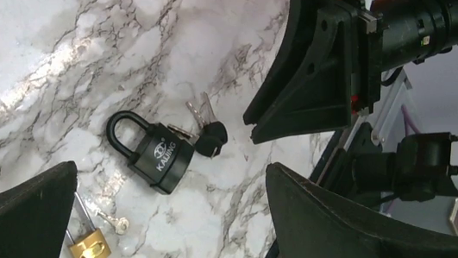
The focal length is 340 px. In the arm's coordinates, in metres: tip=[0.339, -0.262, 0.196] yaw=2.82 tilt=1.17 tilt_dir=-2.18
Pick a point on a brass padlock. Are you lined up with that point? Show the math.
Brass padlock: pixel (90, 250)
Going straight down, the gripper lands at: (61, 184)
Gap right in the image ≈ 0.026 m
Gap up in the image ≈ -0.056 m
Image right, in the arm's axes = (cos(yaw), sin(yaw)) = (cos(2.82), sin(2.82)) = (-0.949, 0.316)
Image up, in the arm's axes = (-sin(yaw), cos(yaw)) = (-0.316, -0.949)
Move = gap right * image right + gap up * image up = 0.026 * (-0.949, 0.316) + (-0.056) * (-0.316, -0.949) = (-0.007, 0.061) m
Target = tip + move = (0.339, -0.262) + (-0.007, 0.061) = (0.332, -0.201) m
Distance to move = sqrt((-0.007)^2 + 0.061^2) = 0.061 m
Lined up (within 0.02 m)? 0.061 >= 0.02, so no
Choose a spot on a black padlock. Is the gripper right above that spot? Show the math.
Black padlock: pixel (161, 157)
Going straight down, the gripper lands at: (61, 184)
Gap right in the image ≈ 0.085 m
Gap up in the image ≈ 0.026 m
Image right, in the arm's axes = (cos(yaw), sin(yaw)) = (cos(2.82), sin(2.82)) = (-0.949, 0.316)
Image up, in the arm's axes = (-sin(yaw), cos(yaw)) = (-0.316, -0.949)
Move = gap right * image right + gap up * image up = 0.085 * (-0.949, 0.316) + 0.026 * (-0.316, -0.949) = (-0.089, 0.002) m
Target = tip + move = (0.339, -0.262) + (-0.089, 0.002) = (0.250, -0.260) m
Distance to move = sqrt((-0.089)^2 + 0.002^2) = 0.089 m
Lined up (within 0.02 m)? 0.089 >= 0.02, so no
